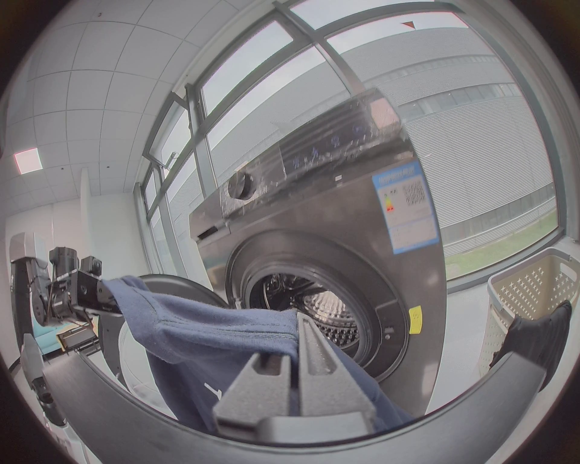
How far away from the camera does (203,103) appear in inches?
55.32

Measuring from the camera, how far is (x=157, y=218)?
8.134ft

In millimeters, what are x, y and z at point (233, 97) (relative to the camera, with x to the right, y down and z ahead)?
(-553, -1296, 1170)

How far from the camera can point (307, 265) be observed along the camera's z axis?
0.907 ft

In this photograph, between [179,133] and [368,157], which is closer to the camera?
[368,157]

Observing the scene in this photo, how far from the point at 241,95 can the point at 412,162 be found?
1653mm

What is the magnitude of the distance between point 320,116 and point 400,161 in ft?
0.447

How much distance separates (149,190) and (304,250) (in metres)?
3.957

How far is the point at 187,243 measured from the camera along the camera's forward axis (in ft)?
6.358

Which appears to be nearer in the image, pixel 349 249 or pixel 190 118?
pixel 349 249

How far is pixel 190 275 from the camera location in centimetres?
203.1

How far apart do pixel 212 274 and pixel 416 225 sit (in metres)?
0.514

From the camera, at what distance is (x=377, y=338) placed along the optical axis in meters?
0.229

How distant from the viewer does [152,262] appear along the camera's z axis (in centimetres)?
274.7

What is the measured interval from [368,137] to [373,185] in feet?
0.206

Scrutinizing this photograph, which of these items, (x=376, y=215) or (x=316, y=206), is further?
(x=316, y=206)

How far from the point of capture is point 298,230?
0.868 ft

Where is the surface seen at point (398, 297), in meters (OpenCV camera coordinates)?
(0.164, 0.100, 0.199)

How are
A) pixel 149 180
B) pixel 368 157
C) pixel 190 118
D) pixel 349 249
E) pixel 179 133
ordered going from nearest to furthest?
pixel 368 157
pixel 349 249
pixel 190 118
pixel 179 133
pixel 149 180

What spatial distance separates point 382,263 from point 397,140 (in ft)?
0.555

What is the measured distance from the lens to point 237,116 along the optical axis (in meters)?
1.244

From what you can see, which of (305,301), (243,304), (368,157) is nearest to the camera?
(368,157)

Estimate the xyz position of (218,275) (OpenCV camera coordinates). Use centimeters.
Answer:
(-21.3, 13.1, 43.2)
